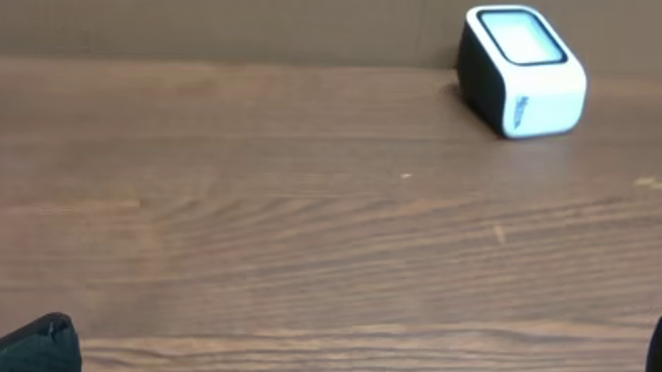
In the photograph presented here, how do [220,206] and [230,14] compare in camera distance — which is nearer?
[220,206]

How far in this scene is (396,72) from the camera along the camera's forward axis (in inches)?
24.08

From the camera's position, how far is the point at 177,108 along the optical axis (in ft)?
1.671

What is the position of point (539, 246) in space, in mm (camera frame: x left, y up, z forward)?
(-146, -42, 375)

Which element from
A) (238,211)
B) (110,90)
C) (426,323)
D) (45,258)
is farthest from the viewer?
(110,90)

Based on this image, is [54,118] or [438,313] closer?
[438,313]

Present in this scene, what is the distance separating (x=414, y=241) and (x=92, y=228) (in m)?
0.216

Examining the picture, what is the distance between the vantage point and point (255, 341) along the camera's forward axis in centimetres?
29.8

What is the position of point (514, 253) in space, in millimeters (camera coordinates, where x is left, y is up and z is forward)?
(-126, -46, 367)

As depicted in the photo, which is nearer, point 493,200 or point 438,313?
point 438,313

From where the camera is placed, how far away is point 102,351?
28.9cm

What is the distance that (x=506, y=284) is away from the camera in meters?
0.342

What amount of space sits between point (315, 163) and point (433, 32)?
10.33 inches

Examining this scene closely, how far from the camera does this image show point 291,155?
0.454m

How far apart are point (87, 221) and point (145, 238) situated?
44mm

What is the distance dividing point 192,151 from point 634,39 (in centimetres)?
53.4

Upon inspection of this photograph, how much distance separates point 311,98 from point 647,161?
1.057ft

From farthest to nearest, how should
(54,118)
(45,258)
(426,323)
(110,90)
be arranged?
1. (110,90)
2. (54,118)
3. (45,258)
4. (426,323)

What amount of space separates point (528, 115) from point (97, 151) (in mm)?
373

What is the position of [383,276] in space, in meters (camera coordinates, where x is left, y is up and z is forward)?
(-0.033, -0.057, 0.343)

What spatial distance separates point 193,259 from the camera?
0.347 metres

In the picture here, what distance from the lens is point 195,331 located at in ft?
0.988

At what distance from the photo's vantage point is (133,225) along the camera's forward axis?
1.219 feet
